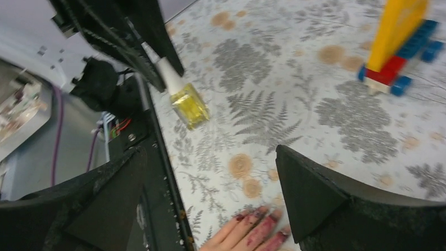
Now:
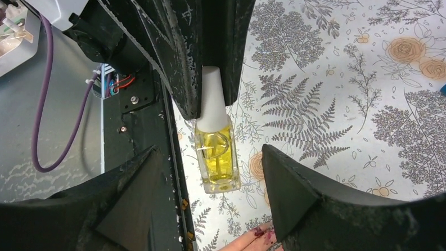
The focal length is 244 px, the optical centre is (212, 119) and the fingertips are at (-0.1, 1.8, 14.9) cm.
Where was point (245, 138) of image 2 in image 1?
[222, 148]
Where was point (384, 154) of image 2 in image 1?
[327, 135]
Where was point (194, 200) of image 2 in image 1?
[189, 206]
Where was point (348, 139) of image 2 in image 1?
[300, 130]
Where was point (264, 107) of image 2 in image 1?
[233, 120]
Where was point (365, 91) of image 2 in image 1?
[306, 91]
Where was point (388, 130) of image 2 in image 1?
[328, 116]
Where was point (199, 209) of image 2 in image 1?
[193, 213]
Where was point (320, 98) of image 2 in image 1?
[275, 104]
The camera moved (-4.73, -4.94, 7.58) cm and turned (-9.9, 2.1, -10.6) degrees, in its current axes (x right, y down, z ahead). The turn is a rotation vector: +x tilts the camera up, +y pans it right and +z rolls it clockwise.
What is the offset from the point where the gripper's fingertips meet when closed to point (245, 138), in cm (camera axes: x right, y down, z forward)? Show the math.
Match in image 1: (222, 148)
Lens distortion: small
Corrected for the turn = (222, 148) rotated by (9.9, -2.1, 10.6) degrees = (211, 106)
Parallax in x = 211 − 245 = -34 px
Pixels from centre = 211 − 212 = -1 px
Depth = (focal length × move right − pixels from centre × move ahead) ÷ parallax = (244 × (-4.73) − (-1) × 7.58) ÷ (-34) = (-1154.12 − (-7.58)) ÷ (-34) = -1146.54 ÷ (-34) = 33.7 cm
Right of the camera = (x − centre x) × depth ÷ focal length = (245 − 212) × 33.7 ÷ 244 = 4.6 cm
Down from the camera = (y − centre y) × depth ÷ focal length = (138 − 119) × 33.7 ÷ 244 = 2.6 cm
Offset = (right, down, depth) − fingertips = (4.6, 2.6, 33.7) − (-0.1, 1.8, 14.9) = (4.7, 0.8, 18.8) cm
Is that point where the fingertips would close? no
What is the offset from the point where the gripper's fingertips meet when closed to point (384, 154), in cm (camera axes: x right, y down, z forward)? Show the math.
Match in image 1: (327, 135)
Lens distortion: small
Corrected for the turn = (327, 135) rotated by (9.9, -2.1, 10.6) degrees = (315, 113)
Parallax in x = 315 − 384 = -69 px
Pixels from centre = 315 − 212 = 103 px
Depth = (focal length × move right − pixels from centre × move ahead) ÷ parallax = (244 × (-4.73) − 103 × 7.58) ÷ (-69) = (-1154.12 − 780.74) ÷ (-69) = -1934.86 ÷ (-69) = 28.0 cm
Right of the camera ≈ 20.0 cm
Down from the camera ≈ 4.0 cm
Offset = (right, down, depth) − fingertips = (20.0, 4.0, 28.0) − (-0.1, 1.8, 14.9) = (20.1, 2.2, 13.1) cm
Is that point where the fingertips would close? no
